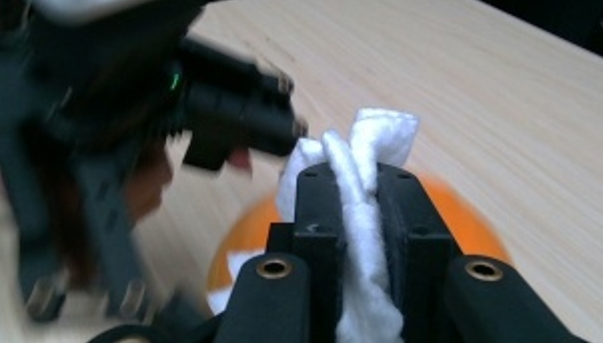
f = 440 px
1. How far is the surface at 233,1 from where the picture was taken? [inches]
Somewhere near 21.6 inches.
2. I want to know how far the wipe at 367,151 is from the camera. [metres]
Roughly 0.112 metres.
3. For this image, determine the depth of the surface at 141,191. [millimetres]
Approximately 183 millimetres.
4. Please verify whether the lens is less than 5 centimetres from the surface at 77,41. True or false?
false
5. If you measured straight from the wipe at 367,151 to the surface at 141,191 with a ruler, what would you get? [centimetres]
My estimate is 11.0 centimetres.
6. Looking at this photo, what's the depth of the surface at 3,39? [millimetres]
About 136 millimetres from the camera.
